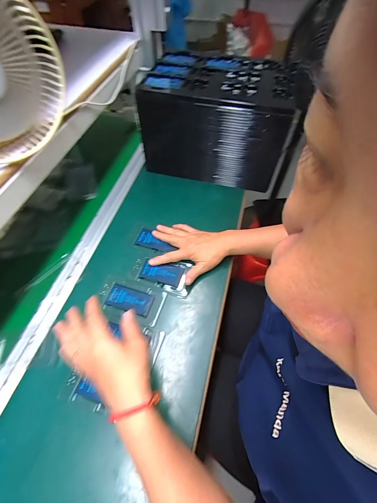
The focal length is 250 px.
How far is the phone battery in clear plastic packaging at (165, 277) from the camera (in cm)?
51.2
